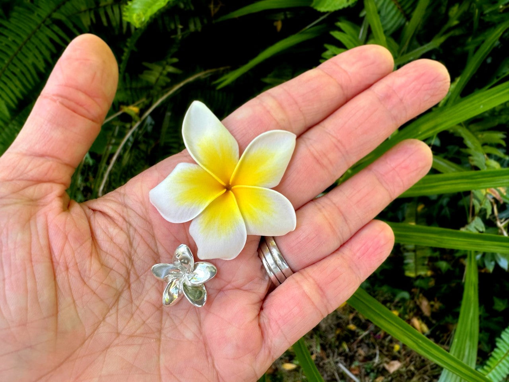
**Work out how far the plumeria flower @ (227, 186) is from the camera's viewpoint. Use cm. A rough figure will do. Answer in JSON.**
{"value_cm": 20}

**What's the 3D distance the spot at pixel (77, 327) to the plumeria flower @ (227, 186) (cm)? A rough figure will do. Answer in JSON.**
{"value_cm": 8}

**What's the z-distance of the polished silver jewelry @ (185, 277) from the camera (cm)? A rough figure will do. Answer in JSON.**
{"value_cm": 18}

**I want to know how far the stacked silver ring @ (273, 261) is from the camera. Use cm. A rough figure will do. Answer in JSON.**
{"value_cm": 20}

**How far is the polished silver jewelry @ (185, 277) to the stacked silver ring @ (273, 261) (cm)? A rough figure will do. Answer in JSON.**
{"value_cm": 4}

